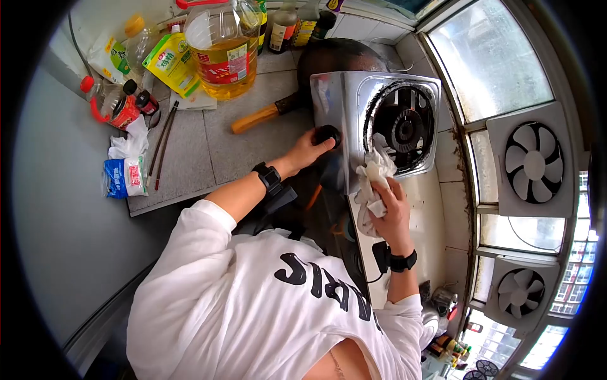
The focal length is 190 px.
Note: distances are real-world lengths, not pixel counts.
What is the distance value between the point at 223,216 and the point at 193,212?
0.049 meters

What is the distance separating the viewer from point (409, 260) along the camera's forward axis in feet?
1.041

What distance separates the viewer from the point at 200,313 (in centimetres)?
12.2

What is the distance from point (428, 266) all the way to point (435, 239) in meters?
0.195

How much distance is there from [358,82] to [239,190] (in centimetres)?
31.7

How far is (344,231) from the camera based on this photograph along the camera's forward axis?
0.669 m

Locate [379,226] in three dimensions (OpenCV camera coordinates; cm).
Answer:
(14.1, 7.9, 36.1)

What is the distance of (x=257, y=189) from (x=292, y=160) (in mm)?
88

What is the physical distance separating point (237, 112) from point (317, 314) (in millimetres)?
485

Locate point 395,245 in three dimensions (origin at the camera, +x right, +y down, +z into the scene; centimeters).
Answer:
(16.7, 11.3, 33.5)

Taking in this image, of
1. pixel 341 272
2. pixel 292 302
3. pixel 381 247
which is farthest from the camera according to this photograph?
pixel 381 247

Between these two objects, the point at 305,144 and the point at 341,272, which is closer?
the point at 341,272

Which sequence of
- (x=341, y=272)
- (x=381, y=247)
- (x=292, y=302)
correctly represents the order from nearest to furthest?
1. (x=292, y=302)
2. (x=341, y=272)
3. (x=381, y=247)

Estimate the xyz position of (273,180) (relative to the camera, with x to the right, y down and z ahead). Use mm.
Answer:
(-65, -11, 361)

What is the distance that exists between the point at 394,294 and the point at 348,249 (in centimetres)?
40.7

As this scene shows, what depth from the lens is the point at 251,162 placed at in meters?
0.476

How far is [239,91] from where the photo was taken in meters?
0.471

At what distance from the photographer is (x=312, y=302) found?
20.3 cm

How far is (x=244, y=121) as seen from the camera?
43.9 cm

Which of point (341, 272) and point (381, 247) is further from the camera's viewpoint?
point (381, 247)

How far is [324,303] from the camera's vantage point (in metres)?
0.210

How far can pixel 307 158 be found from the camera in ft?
1.276
